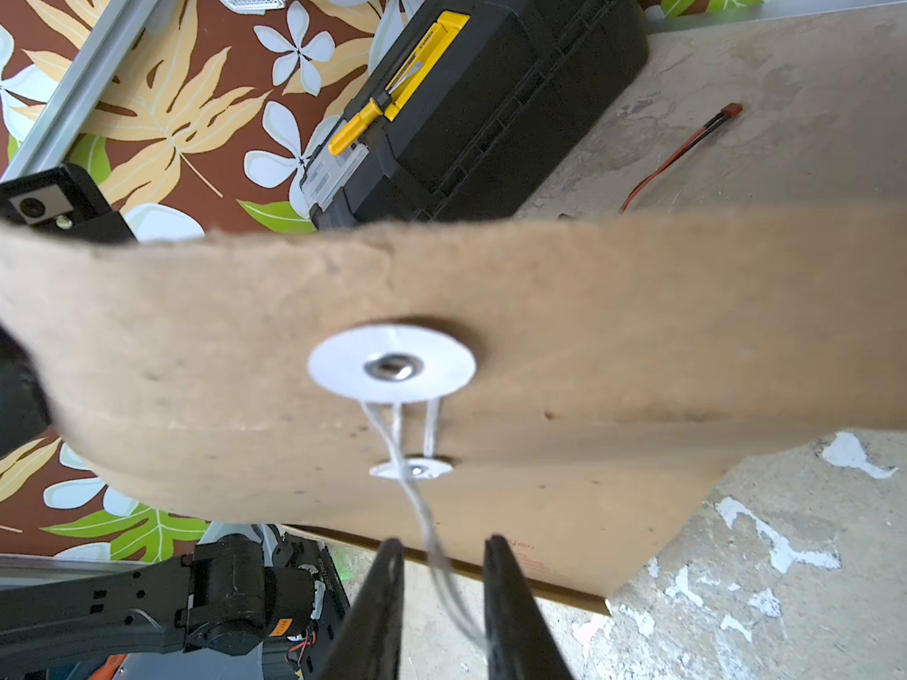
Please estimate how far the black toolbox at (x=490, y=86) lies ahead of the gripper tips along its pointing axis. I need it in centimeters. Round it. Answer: The black toolbox at (x=490, y=86) is 41 centimeters ahead.
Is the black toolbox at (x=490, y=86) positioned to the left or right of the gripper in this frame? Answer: The answer is right.
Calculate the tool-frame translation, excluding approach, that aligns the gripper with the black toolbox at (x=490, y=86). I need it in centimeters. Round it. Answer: You'd move 5 centimeters right and 10 centimeters up.
